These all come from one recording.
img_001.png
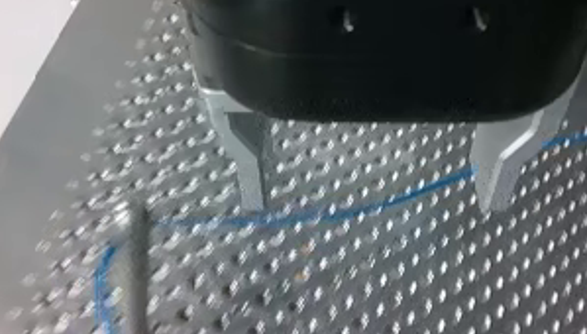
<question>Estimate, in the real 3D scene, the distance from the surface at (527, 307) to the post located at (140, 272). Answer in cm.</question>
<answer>26.7 cm</answer>
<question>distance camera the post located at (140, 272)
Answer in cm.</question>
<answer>22.9 cm</answer>
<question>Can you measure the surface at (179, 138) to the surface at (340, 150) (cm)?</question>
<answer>10.9 cm</answer>
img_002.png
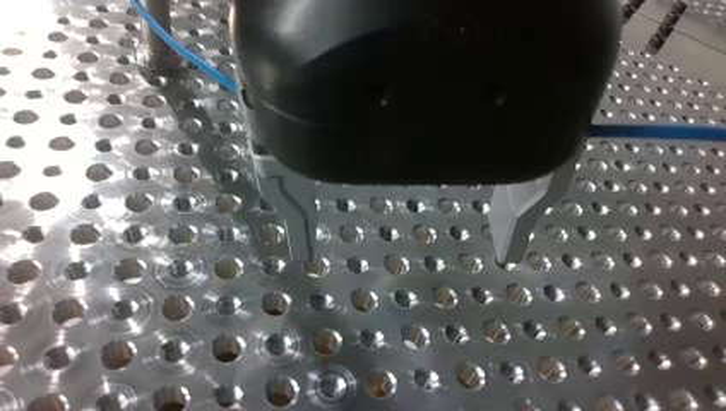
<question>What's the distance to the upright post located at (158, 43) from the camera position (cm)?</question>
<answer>21.8 cm</answer>
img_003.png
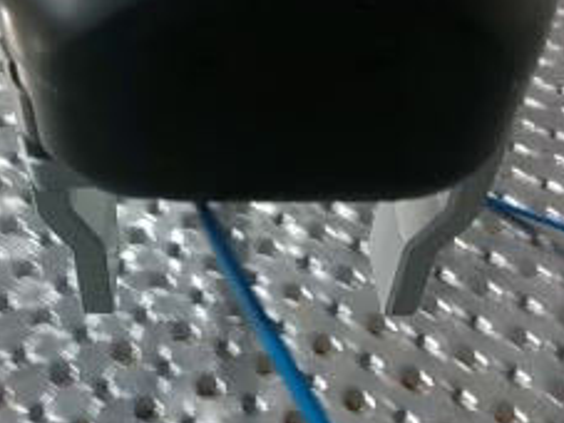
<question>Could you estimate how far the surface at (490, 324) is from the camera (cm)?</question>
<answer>25.3 cm</answer>
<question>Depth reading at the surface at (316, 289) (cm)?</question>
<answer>25.2 cm</answer>
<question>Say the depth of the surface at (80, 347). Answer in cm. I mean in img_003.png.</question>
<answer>22.8 cm</answer>
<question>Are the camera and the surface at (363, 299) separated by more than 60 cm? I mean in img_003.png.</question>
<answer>no</answer>
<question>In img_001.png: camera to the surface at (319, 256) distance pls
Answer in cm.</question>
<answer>37.1 cm</answer>
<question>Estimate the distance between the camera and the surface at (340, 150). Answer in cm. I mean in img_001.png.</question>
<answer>41.6 cm</answer>
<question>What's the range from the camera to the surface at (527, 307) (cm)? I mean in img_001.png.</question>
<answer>38.5 cm</answer>
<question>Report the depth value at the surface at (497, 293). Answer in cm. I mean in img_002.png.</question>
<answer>18.3 cm</answer>
